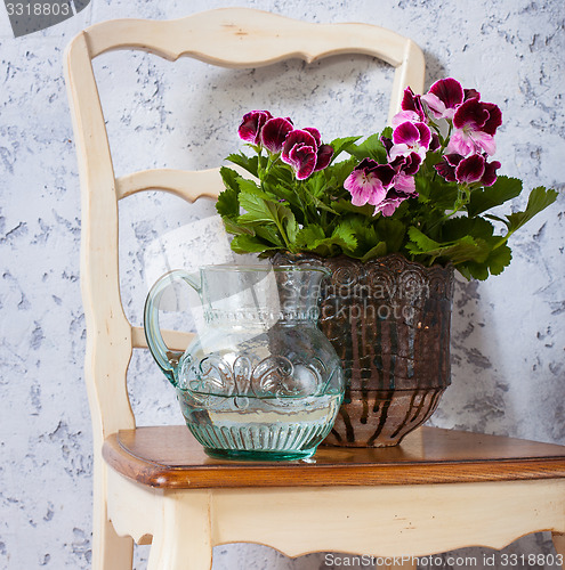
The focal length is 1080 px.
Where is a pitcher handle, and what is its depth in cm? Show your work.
Pixel: (153, 323)
Opposite edges: (169, 271), (169, 381)
Size in the image = 381 - 271 = 110 px
Physical size ~ 11.1 cm
Depth = focal length * physical size / size in the image = 1080 * 11.1 / 110 = 109.0 cm
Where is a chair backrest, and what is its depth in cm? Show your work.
Pixel: (110, 189)
Opposite edges: (96, 446), (267, 15)
Size in the image = sqrt((267 - 96)**2 + (446 - 15)**2) = 464 px
Physical size ~ 62.4 cm
Depth = focal length * physical size / size in the image = 1080 * 62.4 / 464 = 145.2 cm
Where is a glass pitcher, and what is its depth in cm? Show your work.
Pixel: (252, 361)
Opposite edges: (218, 266), (287, 457)
Size in the image = sqrt((287 - 218)**2 + (457 - 266)**2) = 203 px
Physical size ~ 19.6 cm
Depth = focal length * physical size / size in the image = 1080 * 19.6 / 203 = 104.3 cm
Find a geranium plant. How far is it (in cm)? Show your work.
Pixel: (381, 187)
Opposite edges: (219, 196), (555, 192)
Size in the image = sqrt((555 - 219)**2 + (196 - 192)**2) = 336 px
Physical size ~ 35.0 cm
Depth = focal length * physical size / size in the image = 1080 * 35.0 / 336 = 112.5 cm
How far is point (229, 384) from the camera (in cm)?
101.7
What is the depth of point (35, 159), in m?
1.534
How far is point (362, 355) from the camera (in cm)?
112.6
